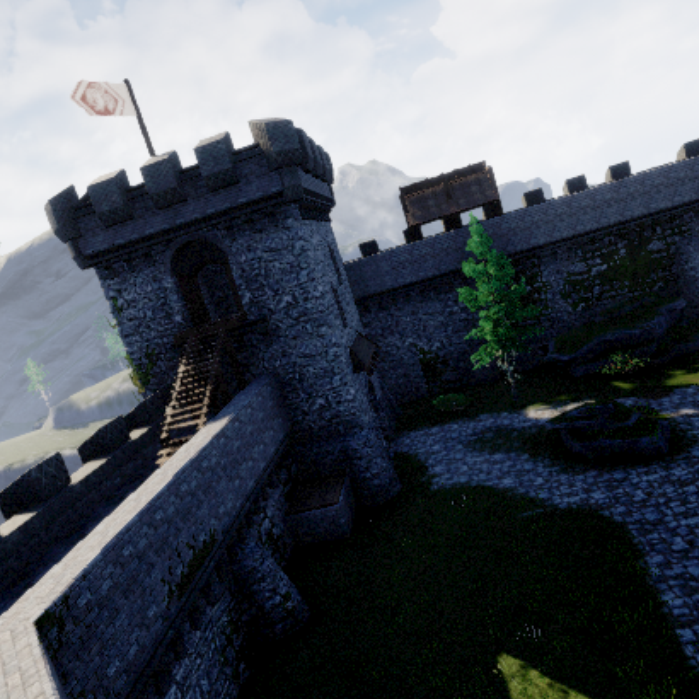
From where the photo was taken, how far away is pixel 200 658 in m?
14.2

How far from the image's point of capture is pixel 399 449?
3007cm

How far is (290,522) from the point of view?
22591 millimetres

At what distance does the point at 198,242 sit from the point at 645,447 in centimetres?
2064

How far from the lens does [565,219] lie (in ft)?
115

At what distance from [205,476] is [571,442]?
1486 cm

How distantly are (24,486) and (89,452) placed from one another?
3.60 meters

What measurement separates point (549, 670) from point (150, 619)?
30.9 ft

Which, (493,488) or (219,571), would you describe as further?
(493,488)

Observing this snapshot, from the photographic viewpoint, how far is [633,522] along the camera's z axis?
17429mm

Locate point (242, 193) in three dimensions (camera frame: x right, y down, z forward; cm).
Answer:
(-455, -667, 2312)

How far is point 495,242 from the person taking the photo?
35923 mm

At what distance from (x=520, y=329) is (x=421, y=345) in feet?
31.6

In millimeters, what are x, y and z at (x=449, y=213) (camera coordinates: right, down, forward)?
(6557, -8990, 35857)

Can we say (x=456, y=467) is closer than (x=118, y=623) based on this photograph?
No

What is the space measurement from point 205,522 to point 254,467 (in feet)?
14.8

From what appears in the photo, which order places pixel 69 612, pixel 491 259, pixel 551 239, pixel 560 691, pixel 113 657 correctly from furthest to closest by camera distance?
pixel 551 239
pixel 491 259
pixel 560 691
pixel 113 657
pixel 69 612

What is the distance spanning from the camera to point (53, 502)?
1544cm

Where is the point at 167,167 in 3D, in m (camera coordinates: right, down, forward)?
(-7.62, -7.64, 22.73)

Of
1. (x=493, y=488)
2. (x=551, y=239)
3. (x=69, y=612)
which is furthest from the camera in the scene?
(x=551, y=239)

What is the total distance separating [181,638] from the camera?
1345 cm

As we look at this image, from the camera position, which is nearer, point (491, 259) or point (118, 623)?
point (118, 623)

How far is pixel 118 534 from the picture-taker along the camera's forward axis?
38.3 ft
